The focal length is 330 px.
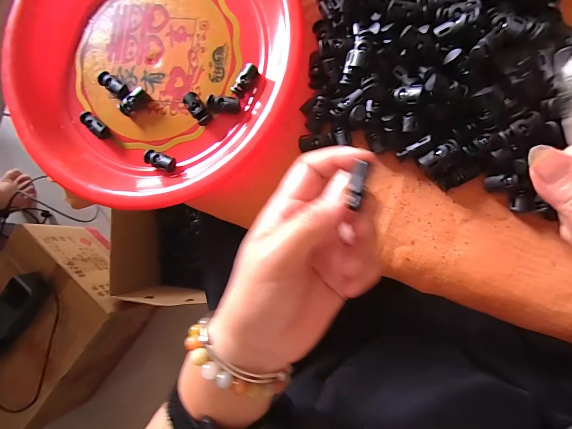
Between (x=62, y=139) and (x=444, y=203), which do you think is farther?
(x=62, y=139)

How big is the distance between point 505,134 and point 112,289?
70.3 centimetres

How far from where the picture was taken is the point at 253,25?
29.0 centimetres

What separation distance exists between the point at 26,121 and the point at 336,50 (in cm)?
27.2

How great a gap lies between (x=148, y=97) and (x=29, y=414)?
69.8cm

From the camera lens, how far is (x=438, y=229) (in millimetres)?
246

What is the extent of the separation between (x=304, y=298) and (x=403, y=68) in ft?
0.592

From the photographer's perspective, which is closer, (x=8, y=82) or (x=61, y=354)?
(x=8, y=82)

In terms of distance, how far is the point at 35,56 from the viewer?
1.006 ft

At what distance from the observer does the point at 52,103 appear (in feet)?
1.006

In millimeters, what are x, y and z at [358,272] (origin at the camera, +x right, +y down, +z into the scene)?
(41, 33, 181)

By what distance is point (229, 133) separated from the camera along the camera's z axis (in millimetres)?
283

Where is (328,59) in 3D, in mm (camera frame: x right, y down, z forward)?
(33, -117, 256)

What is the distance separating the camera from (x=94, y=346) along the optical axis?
0.654 m

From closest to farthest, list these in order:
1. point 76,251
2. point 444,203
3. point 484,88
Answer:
point 484,88 < point 444,203 < point 76,251

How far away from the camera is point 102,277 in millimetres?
698

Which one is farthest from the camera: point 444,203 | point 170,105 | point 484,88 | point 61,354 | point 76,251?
point 76,251

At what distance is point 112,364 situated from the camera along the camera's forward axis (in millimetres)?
746

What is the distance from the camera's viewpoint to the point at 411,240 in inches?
9.78

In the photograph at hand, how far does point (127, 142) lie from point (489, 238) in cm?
30.9

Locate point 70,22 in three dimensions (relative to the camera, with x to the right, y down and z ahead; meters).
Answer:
(-0.200, -0.178, 0.321)

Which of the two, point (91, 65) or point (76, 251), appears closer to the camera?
point (91, 65)

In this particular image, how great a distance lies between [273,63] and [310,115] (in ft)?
0.188
